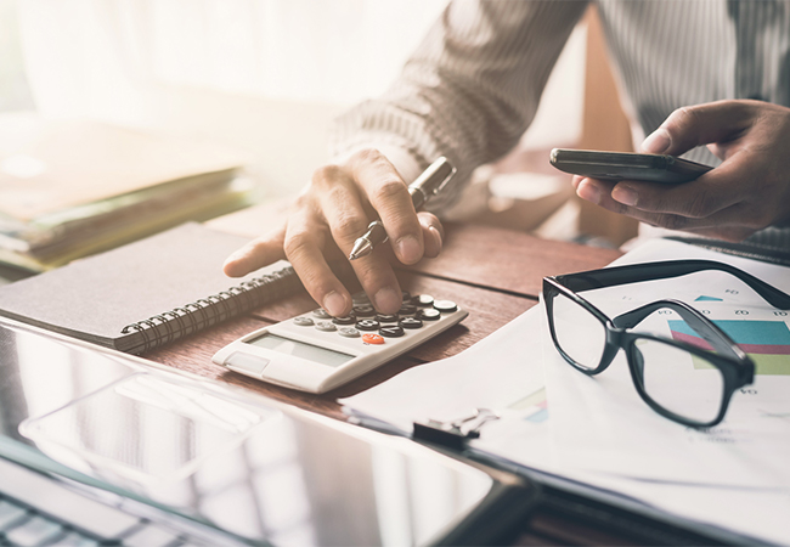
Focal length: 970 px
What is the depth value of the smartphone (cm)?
About 52.0cm.
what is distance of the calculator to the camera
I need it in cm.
49.0cm or so.
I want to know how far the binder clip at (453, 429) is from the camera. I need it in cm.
The camera is 40.9cm from the binder clip at (453, 429).
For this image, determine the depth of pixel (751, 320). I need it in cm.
Maybe 51.3cm.
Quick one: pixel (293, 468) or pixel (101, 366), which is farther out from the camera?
Pixel (101, 366) is further.
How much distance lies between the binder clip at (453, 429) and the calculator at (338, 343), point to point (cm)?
approx 10.2cm
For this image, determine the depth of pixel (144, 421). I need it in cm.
The depth is 40.6cm.
